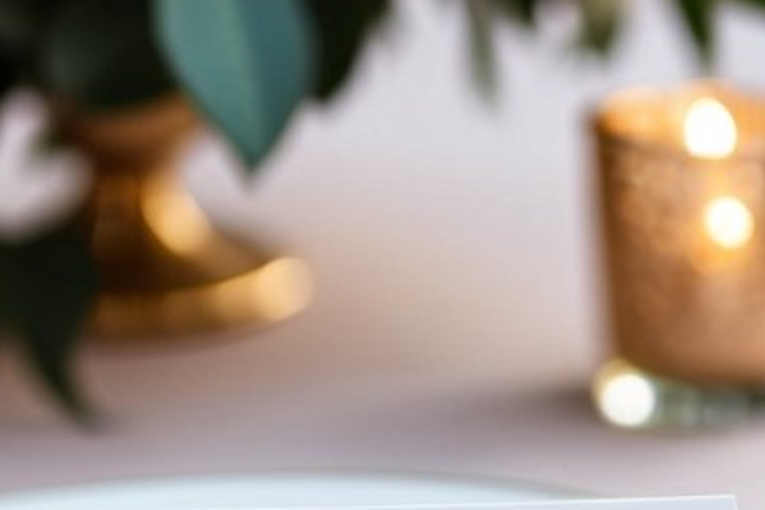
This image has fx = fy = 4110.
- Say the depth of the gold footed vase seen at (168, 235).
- 90.4 cm.
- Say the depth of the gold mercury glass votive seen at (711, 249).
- 81.7 cm.
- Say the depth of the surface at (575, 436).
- 82.7 cm.
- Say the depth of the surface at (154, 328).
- 88.2 cm.
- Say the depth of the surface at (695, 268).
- 82.0 cm.
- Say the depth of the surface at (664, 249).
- 82.3 cm.
